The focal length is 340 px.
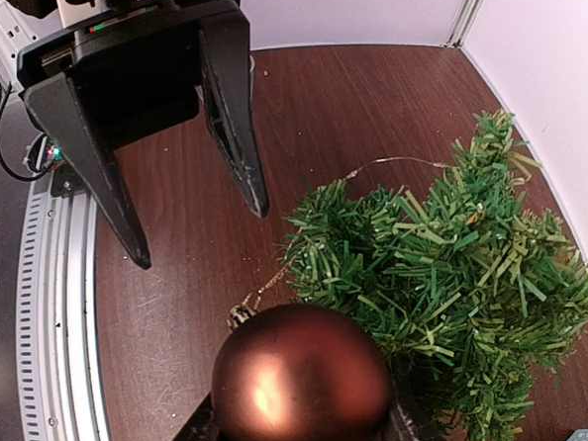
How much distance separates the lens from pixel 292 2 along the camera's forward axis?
51.6cm

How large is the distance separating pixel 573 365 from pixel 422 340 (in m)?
0.445

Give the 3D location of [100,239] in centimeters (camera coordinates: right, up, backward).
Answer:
(-24.6, -2.4, -37.9)

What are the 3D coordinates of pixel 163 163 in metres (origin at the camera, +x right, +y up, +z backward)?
(-0.178, 0.078, -0.433)

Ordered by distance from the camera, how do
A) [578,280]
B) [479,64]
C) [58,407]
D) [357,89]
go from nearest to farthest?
[578,280]
[58,407]
[357,89]
[479,64]

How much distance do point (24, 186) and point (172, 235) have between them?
0.926ft

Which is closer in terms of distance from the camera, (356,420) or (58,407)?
(356,420)

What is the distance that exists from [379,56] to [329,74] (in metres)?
0.122

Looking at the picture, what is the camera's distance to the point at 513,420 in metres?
0.121

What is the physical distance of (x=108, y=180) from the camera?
0.103 meters

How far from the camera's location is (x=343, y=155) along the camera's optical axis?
1.482 ft

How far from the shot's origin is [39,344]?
1.016 ft

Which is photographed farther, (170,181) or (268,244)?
(170,181)

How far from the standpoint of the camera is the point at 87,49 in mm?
96

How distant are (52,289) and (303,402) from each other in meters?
0.418

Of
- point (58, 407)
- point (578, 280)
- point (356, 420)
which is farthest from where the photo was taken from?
point (58, 407)

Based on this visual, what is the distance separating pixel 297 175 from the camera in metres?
0.434

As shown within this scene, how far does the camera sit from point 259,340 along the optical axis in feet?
0.243

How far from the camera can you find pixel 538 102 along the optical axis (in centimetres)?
47.7

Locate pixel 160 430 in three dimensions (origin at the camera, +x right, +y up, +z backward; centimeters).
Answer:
(-14.2, -22.2, -28.9)

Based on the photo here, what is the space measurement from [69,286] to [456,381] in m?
0.414

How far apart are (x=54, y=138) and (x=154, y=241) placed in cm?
30.4

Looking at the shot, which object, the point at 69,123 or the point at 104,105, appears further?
the point at 104,105
